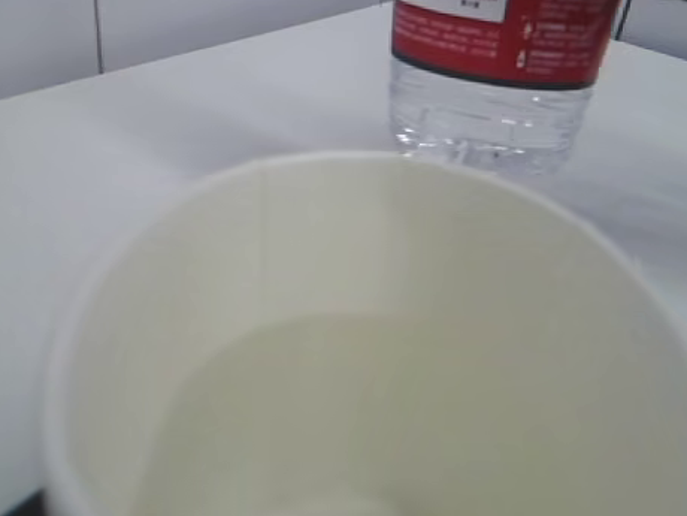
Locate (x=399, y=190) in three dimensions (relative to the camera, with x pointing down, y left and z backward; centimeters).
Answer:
(-1.0, -0.8, -10.8)

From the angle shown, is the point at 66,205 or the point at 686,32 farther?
the point at 686,32

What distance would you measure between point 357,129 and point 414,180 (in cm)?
30.1

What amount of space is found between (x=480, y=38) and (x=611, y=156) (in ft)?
0.747

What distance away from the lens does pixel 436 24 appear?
21.8cm

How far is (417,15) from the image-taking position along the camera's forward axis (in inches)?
8.69

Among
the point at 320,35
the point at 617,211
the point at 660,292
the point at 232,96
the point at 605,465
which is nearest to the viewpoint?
the point at 605,465

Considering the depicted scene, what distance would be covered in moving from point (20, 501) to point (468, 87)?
16.5 centimetres

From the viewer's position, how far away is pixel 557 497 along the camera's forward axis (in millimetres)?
100

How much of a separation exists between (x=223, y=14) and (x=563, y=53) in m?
0.341

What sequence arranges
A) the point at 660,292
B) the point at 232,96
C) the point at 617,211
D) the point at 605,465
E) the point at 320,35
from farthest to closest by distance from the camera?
the point at 320,35, the point at 232,96, the point at 617,211, the point at 660,292, the point at 605,465

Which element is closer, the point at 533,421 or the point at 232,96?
the point at 533,421

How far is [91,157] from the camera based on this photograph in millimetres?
333

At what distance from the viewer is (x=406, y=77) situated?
0.771 ft

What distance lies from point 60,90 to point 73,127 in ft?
0.165

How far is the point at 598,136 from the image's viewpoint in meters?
0.437

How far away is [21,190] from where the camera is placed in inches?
11.79

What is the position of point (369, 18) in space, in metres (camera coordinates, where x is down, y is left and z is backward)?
(-0.200, -0.022, -0.608)

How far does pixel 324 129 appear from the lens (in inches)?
15.59

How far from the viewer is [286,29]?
547 mm

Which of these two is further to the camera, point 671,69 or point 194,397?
point 671,69

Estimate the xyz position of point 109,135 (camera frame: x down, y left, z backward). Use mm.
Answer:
(-59, 113, -354)

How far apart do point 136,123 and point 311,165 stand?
0.947ft
